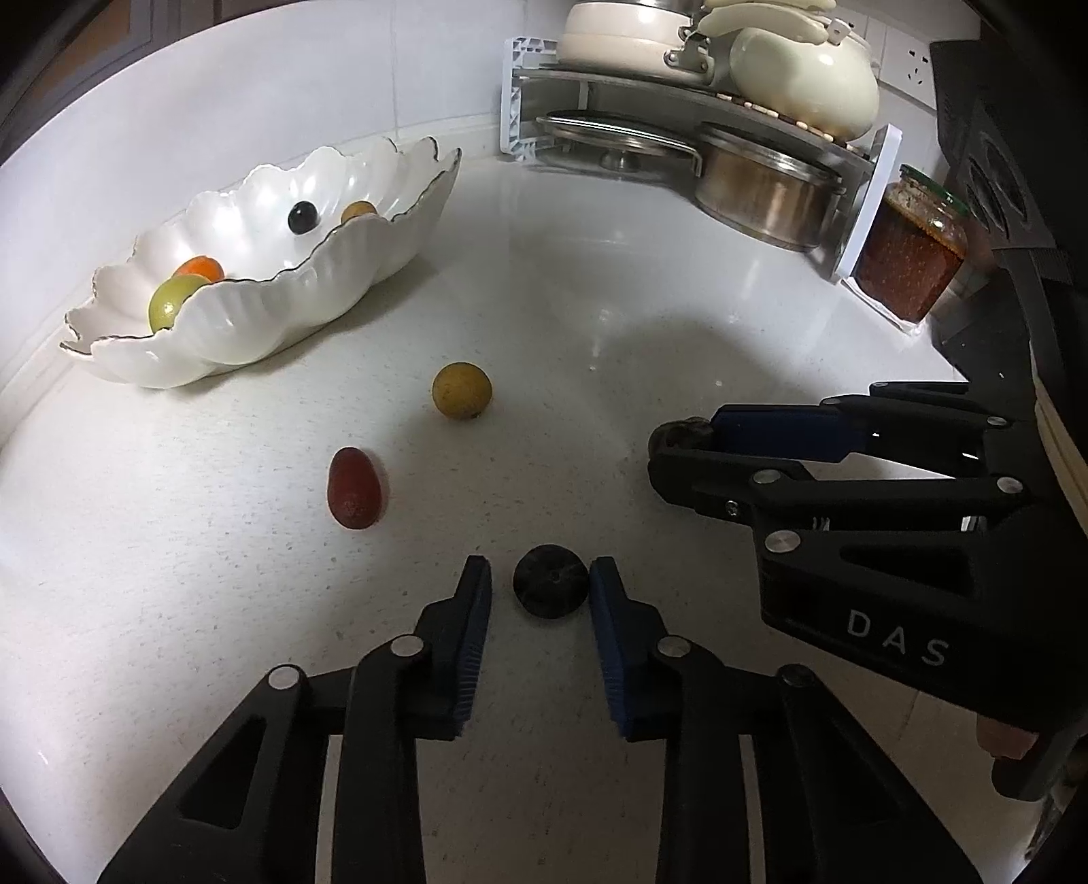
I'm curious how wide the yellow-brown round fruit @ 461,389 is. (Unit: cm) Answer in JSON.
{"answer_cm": 2.4}

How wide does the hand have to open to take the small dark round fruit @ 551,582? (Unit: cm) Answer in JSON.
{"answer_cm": 2.3}

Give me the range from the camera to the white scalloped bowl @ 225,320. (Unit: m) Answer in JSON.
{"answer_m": 0.125}

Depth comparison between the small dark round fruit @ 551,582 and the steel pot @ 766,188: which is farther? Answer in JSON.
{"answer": "steel pot"}

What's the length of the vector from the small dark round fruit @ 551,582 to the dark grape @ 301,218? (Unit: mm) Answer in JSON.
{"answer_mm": 335}

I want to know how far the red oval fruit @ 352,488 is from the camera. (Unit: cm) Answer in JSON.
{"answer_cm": 13.1}

